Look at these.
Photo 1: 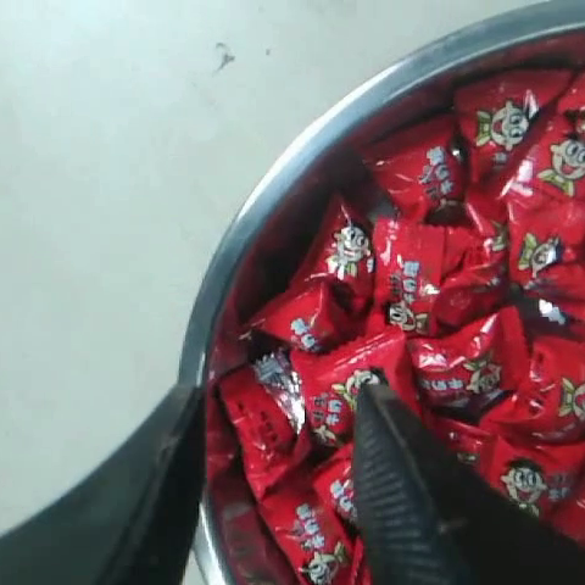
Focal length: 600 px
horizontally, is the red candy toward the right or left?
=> Right.
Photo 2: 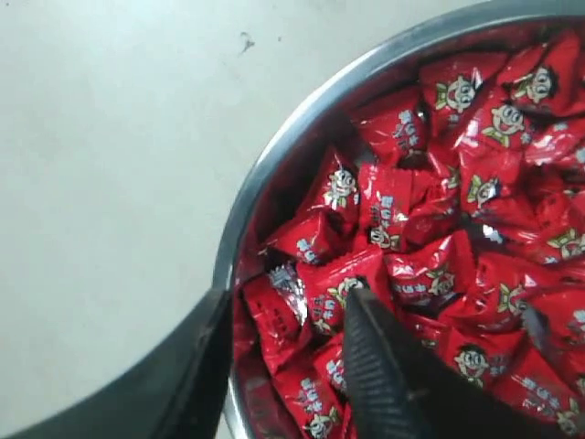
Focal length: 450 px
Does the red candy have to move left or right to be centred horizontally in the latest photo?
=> Left.
